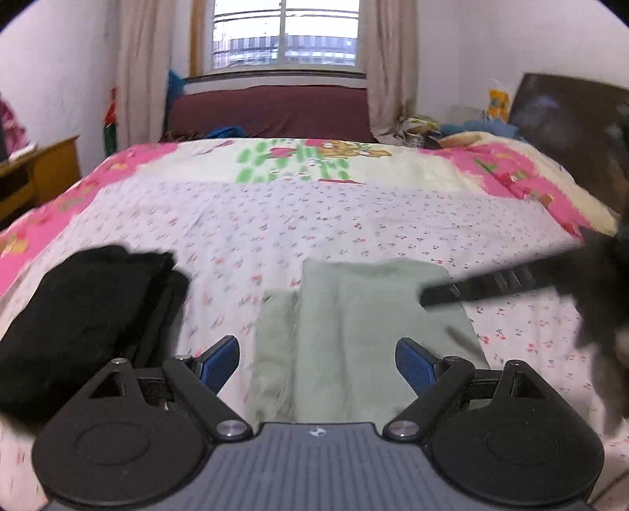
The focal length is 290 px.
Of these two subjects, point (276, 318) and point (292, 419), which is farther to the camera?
point (276, 318)

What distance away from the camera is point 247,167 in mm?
755

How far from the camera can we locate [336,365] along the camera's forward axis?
20.5 cm

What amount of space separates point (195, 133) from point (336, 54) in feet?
4.28

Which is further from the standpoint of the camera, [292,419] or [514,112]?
[514,112]

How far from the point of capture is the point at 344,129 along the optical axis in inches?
77.34

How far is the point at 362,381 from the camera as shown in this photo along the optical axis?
7.97 inches

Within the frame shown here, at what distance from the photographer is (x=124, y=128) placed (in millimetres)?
1732

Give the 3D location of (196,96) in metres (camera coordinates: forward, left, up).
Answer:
(1.835, 0.924, 1.357)

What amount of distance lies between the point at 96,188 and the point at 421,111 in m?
2.30

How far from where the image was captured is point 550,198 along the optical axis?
63.1 cm

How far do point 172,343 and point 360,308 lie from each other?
0.18 metres

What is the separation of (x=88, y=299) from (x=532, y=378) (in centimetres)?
29.5

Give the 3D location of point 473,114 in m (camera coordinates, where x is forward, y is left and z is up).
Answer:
(1.809, -1.215, 1.228)

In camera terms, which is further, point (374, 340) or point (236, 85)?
point (236, 85)

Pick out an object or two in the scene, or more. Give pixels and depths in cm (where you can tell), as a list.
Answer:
- folded black garment [82,314]: 17.8 cm
- bed cover [314,212]: 51.6 cm
- barred window [284,33]
- maroon headboard [271,107]: 189.0 cm

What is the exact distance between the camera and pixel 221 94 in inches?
72.43

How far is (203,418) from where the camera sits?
0.06m
